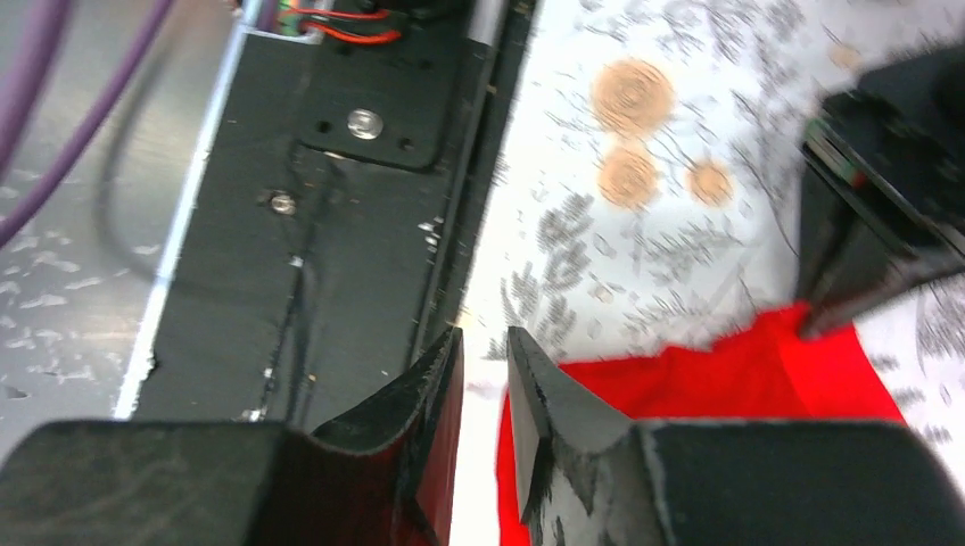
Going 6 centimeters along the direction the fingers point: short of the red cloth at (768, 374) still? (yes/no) No.
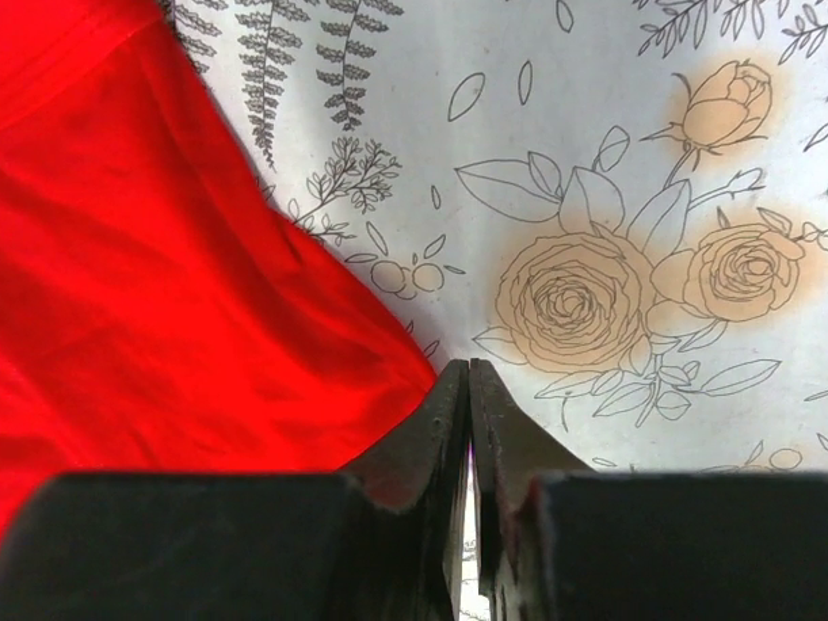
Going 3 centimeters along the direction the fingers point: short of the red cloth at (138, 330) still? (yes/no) No.
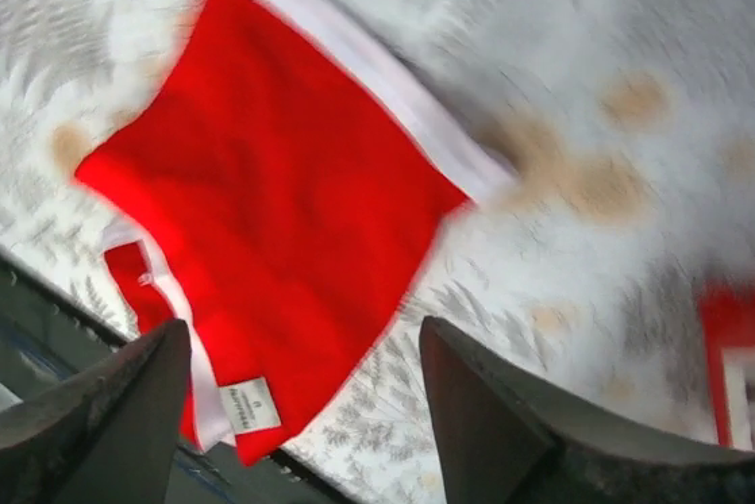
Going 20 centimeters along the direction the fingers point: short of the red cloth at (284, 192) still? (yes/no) No.
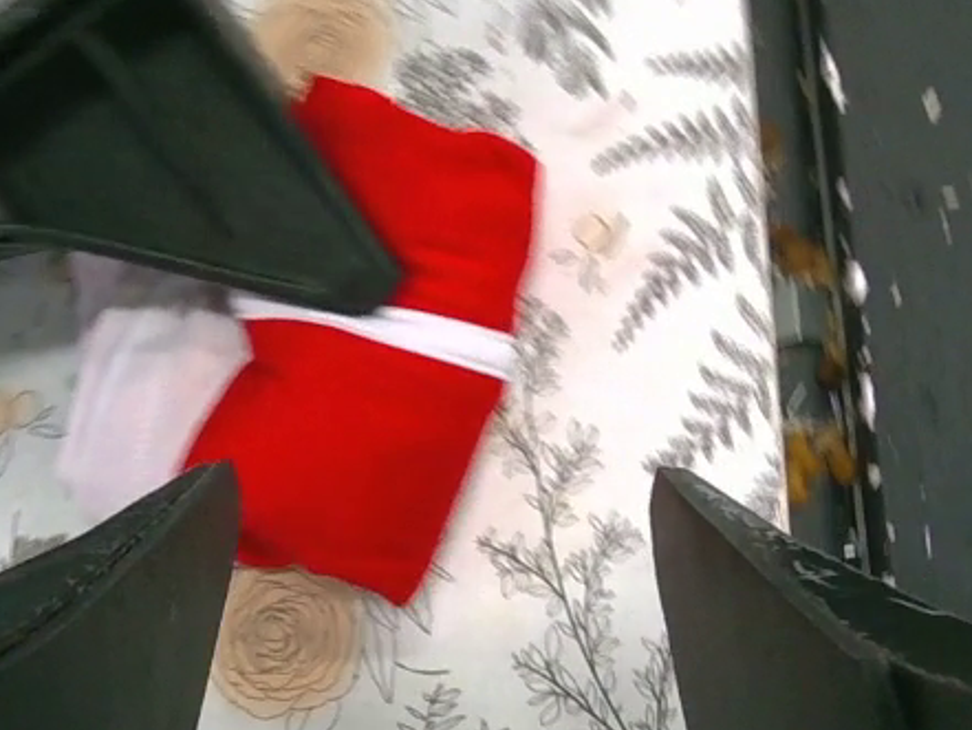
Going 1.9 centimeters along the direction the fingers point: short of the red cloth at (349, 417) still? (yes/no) Yes.
